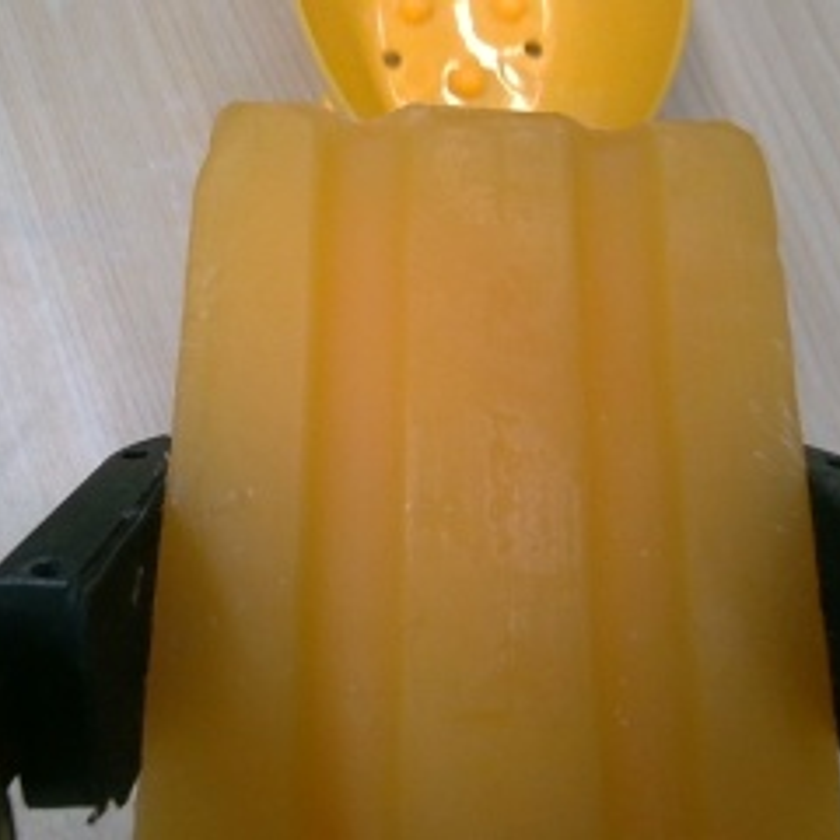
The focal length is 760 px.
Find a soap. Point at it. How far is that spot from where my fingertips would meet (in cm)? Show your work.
Where the fingertips would meet: at (458, 463), depth: about 11.2 cm
Soap: at (488, 645), depth: about 7.4 cm
Ahead = object depth - fingertip depth = 7.4 - 11.2 = -3.8 cm
Right of the fingertips: about 0.0 cm
Down from the fingertips: about 1.5 cm
Total distance = sqrt(ahead^2 + right^2 + down^2) = sqrt((-3.8)^2 + 0.0^2 + 1.5^2) = 4.1 cm
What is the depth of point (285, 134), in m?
0.086
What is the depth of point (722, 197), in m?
0.086
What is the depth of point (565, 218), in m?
0.084
